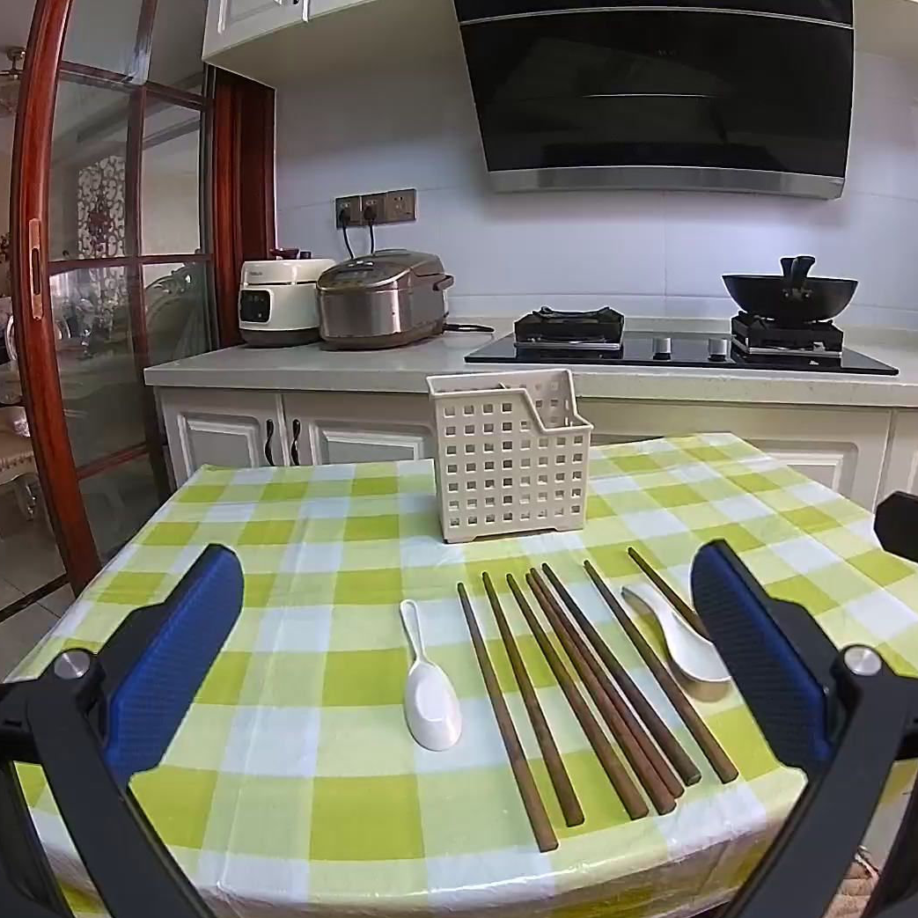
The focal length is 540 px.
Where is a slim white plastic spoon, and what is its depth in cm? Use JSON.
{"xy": [433, 704], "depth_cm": 27.7}
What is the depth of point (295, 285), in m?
1.28
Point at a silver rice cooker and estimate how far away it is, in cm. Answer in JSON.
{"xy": [384, 299], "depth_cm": 114.2}
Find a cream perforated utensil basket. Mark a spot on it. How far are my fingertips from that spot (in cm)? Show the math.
Where the fingertips would meet: at (467, 538), depth ≈ 13.1 cm
Cream perforated utensil basket: at (511, 434), depth ≈ 48.5 cm
Ahead = object depth − fingertip depth = 48.5 − 13.1 = 35.4 cm
Right of the fingertips ≈ 3.9 cm
Down from the fingertips ≈ -0.1 cm
Total distance = √(ahead² + right² + down²) = √(35.4² + 3.9² + (-0.1)²) = 35.6 cm
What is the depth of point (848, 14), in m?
0.72
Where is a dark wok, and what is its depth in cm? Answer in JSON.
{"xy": [795, 299], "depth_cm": 86.7}
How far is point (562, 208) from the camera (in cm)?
134.1
